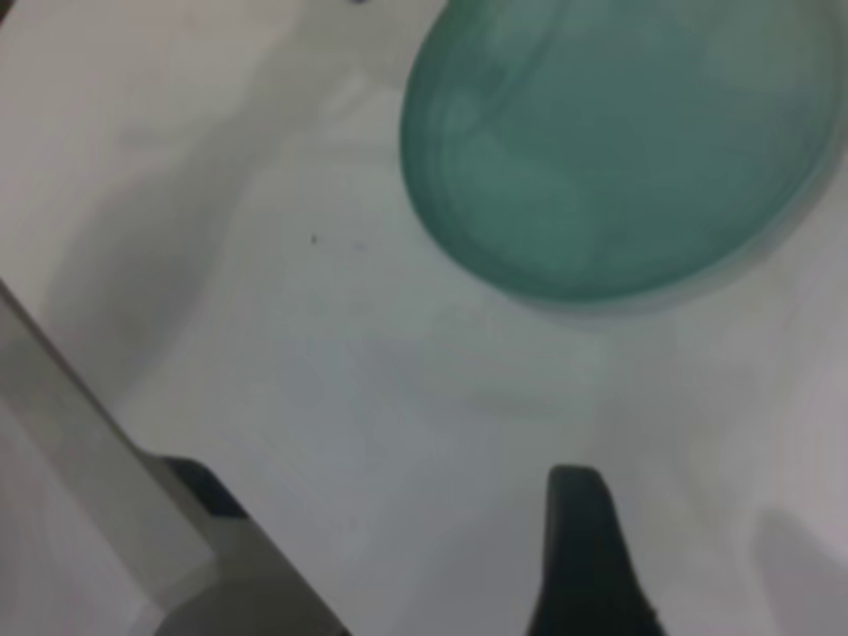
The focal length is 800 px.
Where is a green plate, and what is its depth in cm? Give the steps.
Pixel: (623, 147)
Opposite edges: (400, 151), (836, 151)
Span in the image = 836 - 400 = 436 px
True span ≈ 19.6 cm
Distance = focal length · true span / span in the image = 800 · 19.6 / 436 = 36.0 cm
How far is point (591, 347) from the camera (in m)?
0.350
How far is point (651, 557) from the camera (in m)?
0.317
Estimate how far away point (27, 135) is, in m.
0.612
